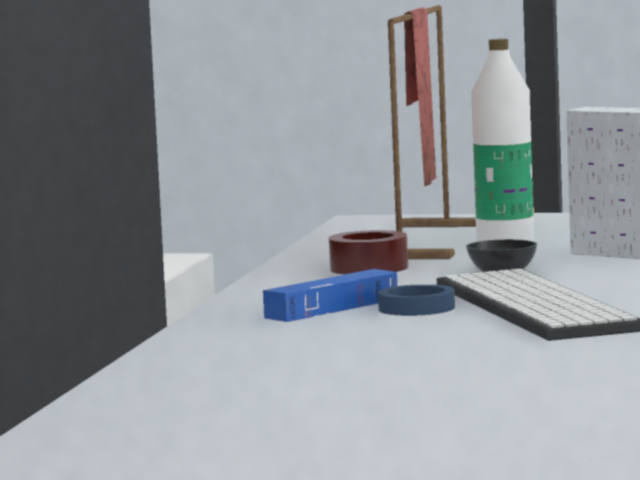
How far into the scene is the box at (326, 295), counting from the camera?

Relative to the camera, the box at (326, 295) sits at a depth of 10.4 ft.

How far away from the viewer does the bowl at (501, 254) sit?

From the viewpoint of this photo, the bowl at (501, 254) is 11.1 ft away.

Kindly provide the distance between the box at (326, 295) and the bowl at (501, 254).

The segment joining the box at (326, 295) and the bowl at (501, 254) has a length of 1.1 ft.

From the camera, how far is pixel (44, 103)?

From where the picture was taken, pixel (44, 103) is about 11.9 ft away.

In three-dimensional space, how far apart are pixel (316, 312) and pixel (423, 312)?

As the crow flies, pixel (316, 312) to pixel (423, 312) is 0.5 ft.

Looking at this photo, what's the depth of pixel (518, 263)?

Along the camera's viewing axis, pixel (518, 263) is 11.2 ft out.

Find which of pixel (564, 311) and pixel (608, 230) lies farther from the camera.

Looking at pixel (564, 311) and pixel (608, 230), the one further back is pixel (608, 230).

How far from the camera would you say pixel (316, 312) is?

Pixel (316, 312) lies at roughly 10.4 ft from the camera.

